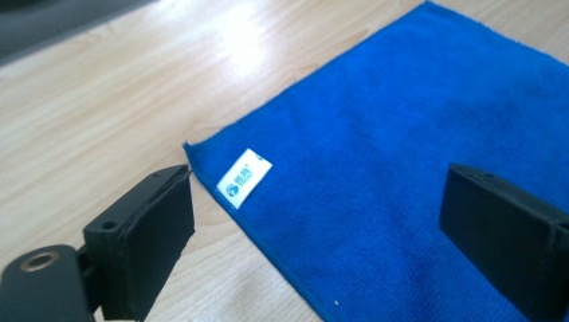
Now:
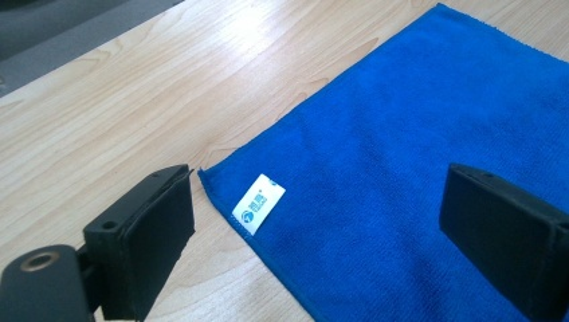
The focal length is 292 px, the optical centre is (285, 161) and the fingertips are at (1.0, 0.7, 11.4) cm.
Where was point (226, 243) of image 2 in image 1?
[210, 217]
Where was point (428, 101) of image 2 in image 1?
[416, 86]
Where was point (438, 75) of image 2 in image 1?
[425, 64]
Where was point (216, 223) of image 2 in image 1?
[200, 197]
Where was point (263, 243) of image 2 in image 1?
[248, 216]
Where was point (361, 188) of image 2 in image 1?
[349, 165]
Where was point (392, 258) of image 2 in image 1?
[379, 232]
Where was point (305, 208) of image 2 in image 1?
[291, 183]
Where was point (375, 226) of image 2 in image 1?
[362, 201]
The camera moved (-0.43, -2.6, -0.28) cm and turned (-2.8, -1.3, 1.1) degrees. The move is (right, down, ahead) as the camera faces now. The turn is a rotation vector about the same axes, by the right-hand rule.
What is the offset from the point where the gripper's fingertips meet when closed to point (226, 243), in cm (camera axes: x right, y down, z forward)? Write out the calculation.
Same point in image 1: (210, 217)
Lens distortion: small
Without the rotation = (210, 217) rotated by (2.8, 1.3, -1.1) degrees = (219, 203)
Disparity in y = 203 - 243 = -40 px
Pixels from centre = 203 - 161 = 42 px
Depth = (focal length * move down - pixels from centre * move ahead) / disparity = (292 * (-2.6) - 42 * (-0.28)) / (-40) = (-759.2 - (-11.76)) / (-40) = -747.44 / (-40) = 18.7 cm
Right of the camera = (x - centre x) * depth / focal length = (226 - 285) * 18.7 / 292 = -3.8 cm
Down from the camera = (y - centre y) * depth / focal length = (243 - 161) * 18.7 / 292 = 5.3 cm
From the fingertips = (right, down, depth) - fingertips = (-3.8, 5.3, 18.7) - (1.0, 0.7, 11.4) = (-4.8, 4.6, 7.3) cm
Would the fingertips close on that exact spot? no
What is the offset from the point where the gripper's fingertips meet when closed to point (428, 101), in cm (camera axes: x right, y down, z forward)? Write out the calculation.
Same point in image 1: (416, 86)
Lens distortion: small
Without the rotation = (416, 86) rotated by (2.8, 1.3, -1.1) degrees = (424, 67)
Disparity in y = 67 - 101 = -34 px
Pixels from centre = 67 - 161 = -94 px
Depth = (focal length * move down - pixels from centre * move ahead) / disparity = (292 * (-2.6) - (-94) * (-0.28)) / (-34) = (-759.2 - 26.32) / (-34) = -785.52 / (-34) = 23.1 cm
Right of the camera = (x - centre x) * depth / focal length = (428 - 285) * 23.1 / 292 = 11.3 cm
Down from the camera = (y - centre y) * depth / focal length = (101 - 161) * 23.1 / 292 = -4.7 cm
From the fingertips = (right, down, depth) - fingertips = (11.3, -4.7, 23.1) - (1.0, 0.7, 11.4) = (10.3, -5.4, 11.7) cm
Would the fingertips close on that exact spot? no
